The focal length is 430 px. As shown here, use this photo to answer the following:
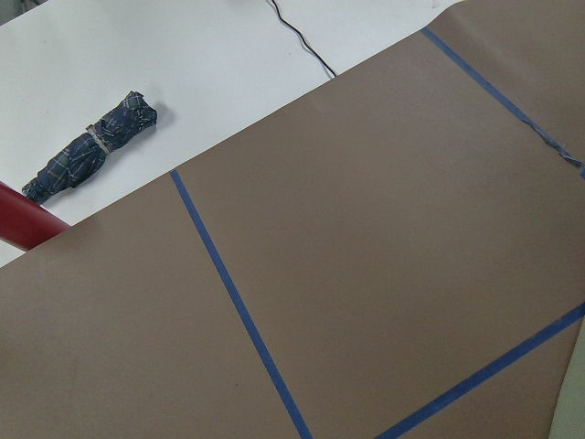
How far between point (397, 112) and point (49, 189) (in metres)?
0.55

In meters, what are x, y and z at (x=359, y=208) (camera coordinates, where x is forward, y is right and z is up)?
(0.499, 0.078, 0.016)

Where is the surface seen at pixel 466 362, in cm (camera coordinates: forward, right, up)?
(41.1, 16.8, -13.6)

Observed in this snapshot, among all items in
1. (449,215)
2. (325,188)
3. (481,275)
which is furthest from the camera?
(325,188)

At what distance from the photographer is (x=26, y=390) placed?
0.47 meters

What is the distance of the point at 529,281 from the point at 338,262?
0.641 feet

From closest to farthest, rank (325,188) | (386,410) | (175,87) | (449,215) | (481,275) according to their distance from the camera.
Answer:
(386,410) → (481,275) → (449,215) → (325,188) → (175,87)

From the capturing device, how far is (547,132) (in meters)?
0.50

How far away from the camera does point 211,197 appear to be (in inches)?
21.21

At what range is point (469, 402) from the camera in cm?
39.6

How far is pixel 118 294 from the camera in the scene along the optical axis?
504 mm

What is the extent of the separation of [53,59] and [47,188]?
338 millimetres

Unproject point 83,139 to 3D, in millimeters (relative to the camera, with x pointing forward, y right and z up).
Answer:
(692, -341, 134)

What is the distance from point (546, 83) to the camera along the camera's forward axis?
527mm

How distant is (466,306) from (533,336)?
0.07 metres

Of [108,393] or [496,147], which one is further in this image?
[496,147]

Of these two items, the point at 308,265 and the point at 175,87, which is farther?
the point at 175,87

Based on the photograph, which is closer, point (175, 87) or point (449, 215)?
point (449, 215)

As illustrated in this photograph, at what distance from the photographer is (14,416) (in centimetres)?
46.2

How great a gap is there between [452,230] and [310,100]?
0.26 meters

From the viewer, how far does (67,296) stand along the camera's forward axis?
0.51 m

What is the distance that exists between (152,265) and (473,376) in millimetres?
370

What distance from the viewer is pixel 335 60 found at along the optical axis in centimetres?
73.5
